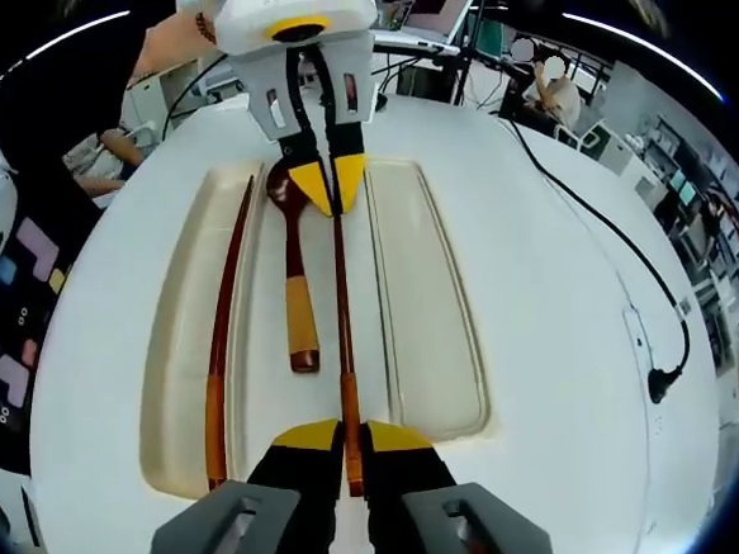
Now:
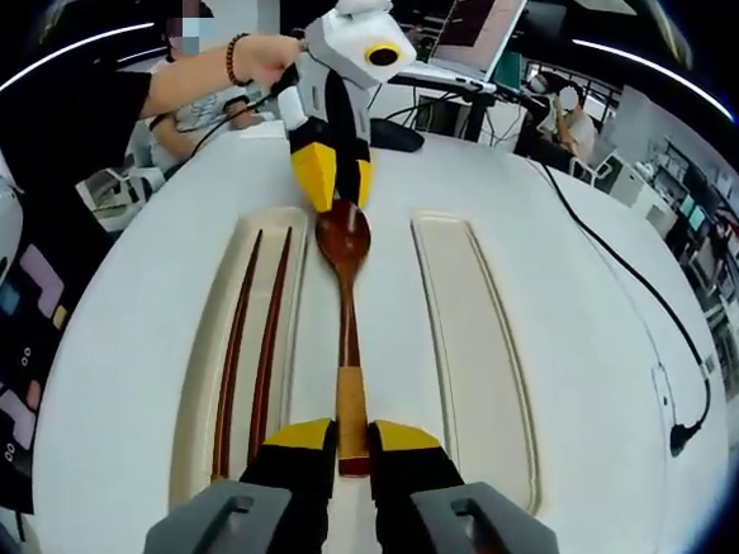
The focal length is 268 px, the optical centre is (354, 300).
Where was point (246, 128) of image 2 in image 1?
[225, 101]
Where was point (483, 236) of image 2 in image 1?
[433, 177]
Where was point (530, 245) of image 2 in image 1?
[483, 186]
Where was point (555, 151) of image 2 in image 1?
[539, 118]
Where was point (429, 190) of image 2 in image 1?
[384, 142]
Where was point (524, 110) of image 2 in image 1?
[506, 78]
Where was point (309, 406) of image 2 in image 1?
[259, 315]
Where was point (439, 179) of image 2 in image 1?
[397, 132]
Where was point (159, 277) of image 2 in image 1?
[141, 231]
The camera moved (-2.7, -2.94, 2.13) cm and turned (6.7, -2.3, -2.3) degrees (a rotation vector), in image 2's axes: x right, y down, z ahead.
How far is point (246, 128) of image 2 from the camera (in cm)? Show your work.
In image 1: (225, 101)
Lens distortion: too large to triangulate
Depth: about 38.5 cm
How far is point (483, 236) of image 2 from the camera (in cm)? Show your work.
In image 1: (433, 177)
Lens distortion: too large to triangulate
Depth: about 21.7 cm
